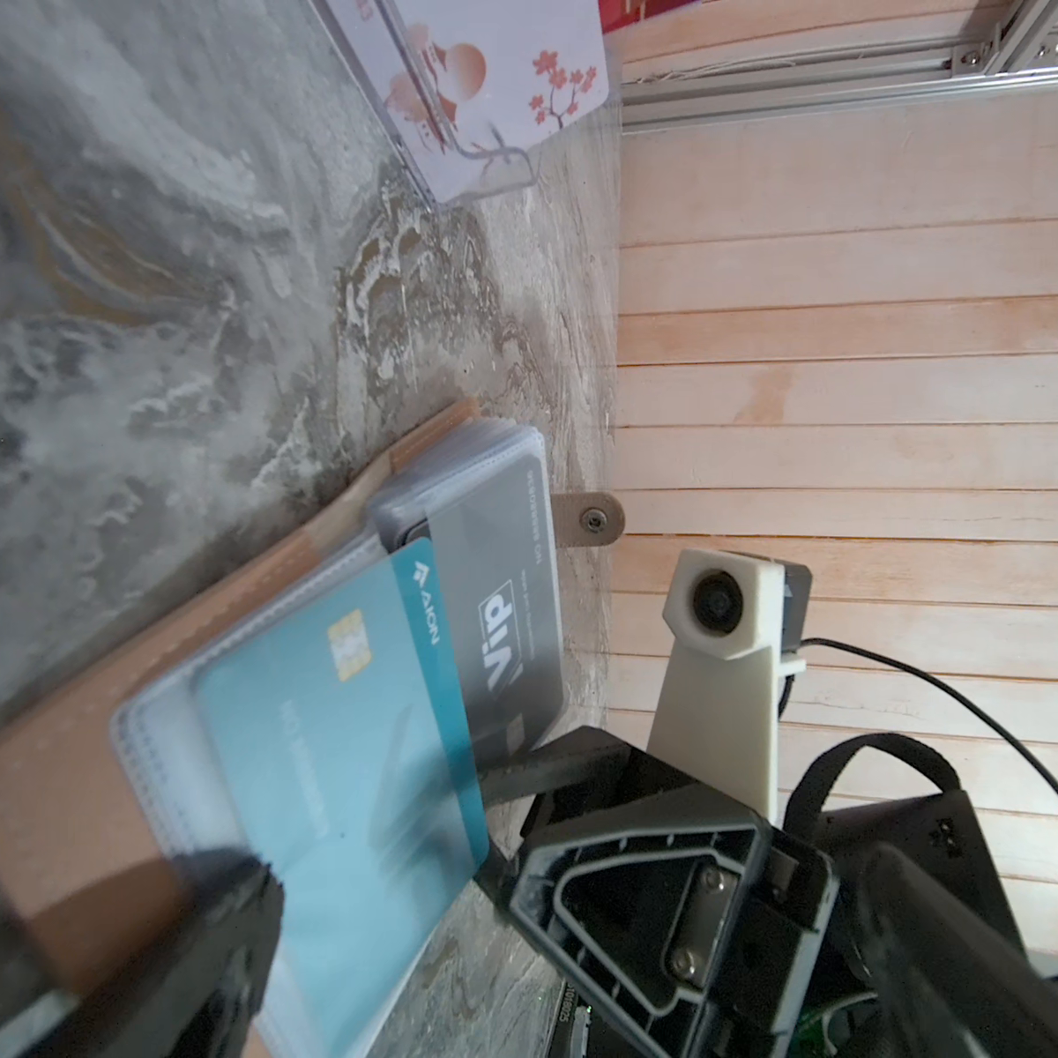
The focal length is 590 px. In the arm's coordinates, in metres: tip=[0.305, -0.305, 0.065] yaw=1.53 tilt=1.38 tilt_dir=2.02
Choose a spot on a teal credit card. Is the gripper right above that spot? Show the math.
Teal credit card: at (357, 778)
Spot straight below the gripper: (307, 861)
Offset right in the image ≈ 0.012 m
Offset up in the image ≈ 0.009 m
Image right, in the arm's axes = (cos(yaw), sin(yaw)) = (cos(1.53), sin(1.53)) = (0.041, 0.999)
Image up, in the arm's axes = (-sin(yaw), cos(yaw)) = (-0.999, 0.041)
Move = offset right * image right + offset up * image up = 0.012 * (0.041, 0.999) + 0.009 * (-0.999, 0.041) = (-0.008, 0.012) m
Target = tip + move = (0.305, -0.305) + (-0.008, 0.012) = (0.297, -0.293) m
Distance to move = sqrt((-0.008)^2 + 0.012^2) = 0.014 m
Lined up (within 0.02 m)? 0.014 < 0.02, so yes
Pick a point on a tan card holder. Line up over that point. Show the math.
Tan card holder: at (37, 805)
Spot straight below the gripper: (307, 861)
Offset right in the image ≈ -0.037 m
Offset up in the image ≈ 0.023 m
Image right, in the arm's axes = (cos(yaw), sin(yaw)) = (cos(1.53), sin(1.53)) = (0.041, 0.999)
Image up, in the arm's axes = (-sin(yaw), cos(yaw)) = (-0.999, 0.041)
Move = offset right * image right + offset up * image up = -0.037 * (0.041, 0.999) + 0.023 * (-0.999, 0.041) = (-0.024, -0.036) m
Target = tip + move = (0.305, -0.305) + (-0.024, -0.036) = (0.281, -0.341) m
Distance to move = sqrt((-0.024)^2 + (-0.036)^2) = 0.043 m
Lined up before the move (within 0.02 m)? 0.043 >= 0.02, so no
